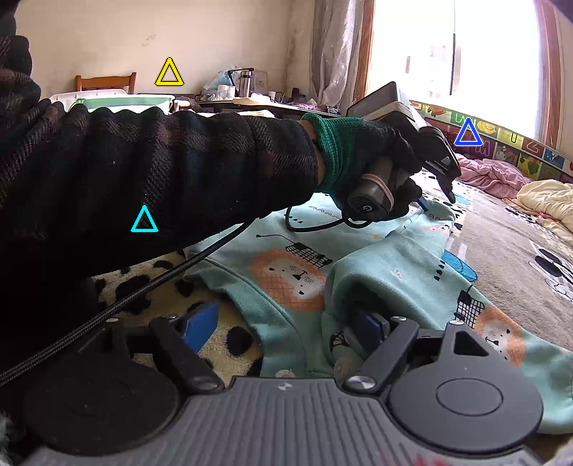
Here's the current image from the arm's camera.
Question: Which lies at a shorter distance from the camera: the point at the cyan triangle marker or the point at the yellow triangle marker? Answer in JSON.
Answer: {"estimate": "point at the cyan triangle marker"}

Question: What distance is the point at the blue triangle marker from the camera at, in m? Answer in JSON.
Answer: {"estimate_m": 1.28}

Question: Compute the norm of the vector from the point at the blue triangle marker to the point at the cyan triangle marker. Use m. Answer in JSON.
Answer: {"estimate_m": 1.83}

